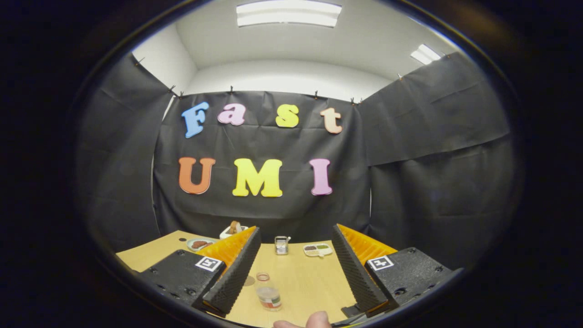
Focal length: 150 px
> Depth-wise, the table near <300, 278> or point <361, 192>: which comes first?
table near <300, 278>
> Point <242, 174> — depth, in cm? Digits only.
99.9
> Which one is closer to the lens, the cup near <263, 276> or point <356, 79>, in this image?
cup near <263, 276>
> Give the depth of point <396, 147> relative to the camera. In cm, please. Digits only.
86.9
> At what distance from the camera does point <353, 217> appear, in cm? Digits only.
102.5
